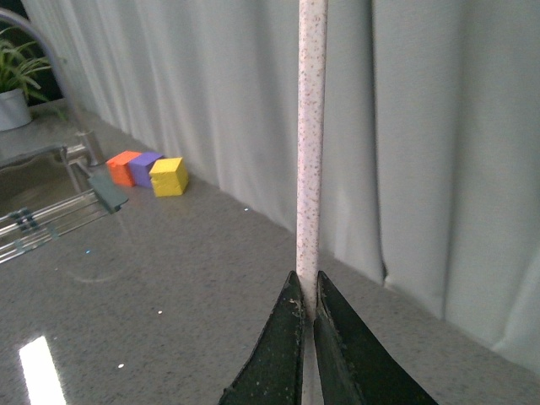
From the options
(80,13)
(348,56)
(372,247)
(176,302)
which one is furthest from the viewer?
(80,13)

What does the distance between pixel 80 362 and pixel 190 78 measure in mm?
475

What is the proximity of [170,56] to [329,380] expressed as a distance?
66.5 centimetres

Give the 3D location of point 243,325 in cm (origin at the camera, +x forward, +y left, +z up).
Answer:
(42.9, 3.5, -15.2)

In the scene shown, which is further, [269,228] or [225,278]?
[269,228]

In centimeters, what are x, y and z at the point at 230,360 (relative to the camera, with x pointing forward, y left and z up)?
(38.8, 4.6, -17.9)

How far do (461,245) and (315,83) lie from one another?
363mm

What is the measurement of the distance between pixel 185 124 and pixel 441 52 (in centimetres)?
54.7

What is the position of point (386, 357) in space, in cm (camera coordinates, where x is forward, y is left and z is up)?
(6.9, -2.4, -3.1)

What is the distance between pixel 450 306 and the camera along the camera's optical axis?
41.2 cm

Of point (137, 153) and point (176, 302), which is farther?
point (137, 153)

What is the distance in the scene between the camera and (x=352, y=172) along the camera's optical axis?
407 mm

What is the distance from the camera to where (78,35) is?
984 millimetres

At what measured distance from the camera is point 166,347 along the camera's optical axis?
16.32 inches

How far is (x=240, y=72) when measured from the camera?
0.487 m

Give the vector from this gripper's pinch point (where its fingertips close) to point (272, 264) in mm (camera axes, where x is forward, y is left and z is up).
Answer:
(421, 4, -67)

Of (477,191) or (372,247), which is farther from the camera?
(372,247)

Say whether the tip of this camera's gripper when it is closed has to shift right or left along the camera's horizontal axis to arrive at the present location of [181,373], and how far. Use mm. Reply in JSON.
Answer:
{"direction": "left", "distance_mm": 109}

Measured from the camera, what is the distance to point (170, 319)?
45.1cm

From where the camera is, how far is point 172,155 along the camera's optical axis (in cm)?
84.0

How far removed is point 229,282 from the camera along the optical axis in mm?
499

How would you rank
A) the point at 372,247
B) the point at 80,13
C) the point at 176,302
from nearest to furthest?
the point at 372,247 < the point at 176,302 < the point at 80,13

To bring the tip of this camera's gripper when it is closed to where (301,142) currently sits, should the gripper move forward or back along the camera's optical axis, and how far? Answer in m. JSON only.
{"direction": "back", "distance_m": 0.019}

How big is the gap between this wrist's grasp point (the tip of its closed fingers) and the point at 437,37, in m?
0.246

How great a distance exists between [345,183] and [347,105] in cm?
10.7

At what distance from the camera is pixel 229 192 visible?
700 mm

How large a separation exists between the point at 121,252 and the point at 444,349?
51.4 centimetres
